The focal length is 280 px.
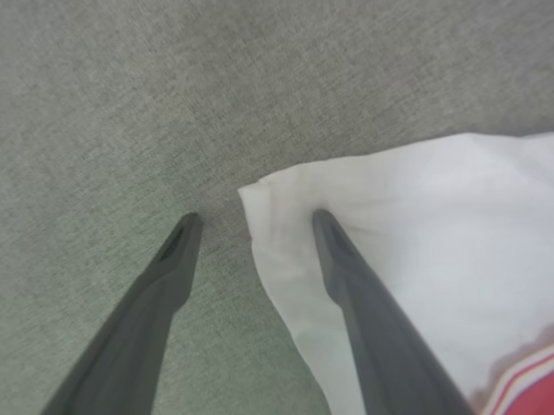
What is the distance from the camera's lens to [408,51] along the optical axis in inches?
3.72

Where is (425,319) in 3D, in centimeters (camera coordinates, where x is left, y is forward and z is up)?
(-5.9, 11.2, -4.4)

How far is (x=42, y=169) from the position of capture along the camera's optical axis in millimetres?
108

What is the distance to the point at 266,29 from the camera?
0.312 feet

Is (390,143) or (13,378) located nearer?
(390,143)

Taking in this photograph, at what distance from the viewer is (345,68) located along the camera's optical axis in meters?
0.096

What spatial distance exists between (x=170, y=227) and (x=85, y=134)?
48 mm

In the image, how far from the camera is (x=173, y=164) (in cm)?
10.5

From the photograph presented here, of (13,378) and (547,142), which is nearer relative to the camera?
(547,142)

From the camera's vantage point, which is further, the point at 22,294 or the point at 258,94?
the point at 22,294

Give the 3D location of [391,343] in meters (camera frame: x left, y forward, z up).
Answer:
(-0.025, 0.061, -0.029)

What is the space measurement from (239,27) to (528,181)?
118mm

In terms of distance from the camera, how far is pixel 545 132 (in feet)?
0.322

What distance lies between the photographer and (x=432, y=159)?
0.100 meters

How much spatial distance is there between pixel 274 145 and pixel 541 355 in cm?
14.4

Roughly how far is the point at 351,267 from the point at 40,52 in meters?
0.136

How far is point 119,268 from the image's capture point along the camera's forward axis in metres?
0.114

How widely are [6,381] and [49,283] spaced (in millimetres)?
64

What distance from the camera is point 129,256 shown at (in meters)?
0.113

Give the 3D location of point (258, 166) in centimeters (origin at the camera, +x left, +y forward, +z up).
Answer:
(0.7, 10.4, 1.5)

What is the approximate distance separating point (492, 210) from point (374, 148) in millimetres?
50
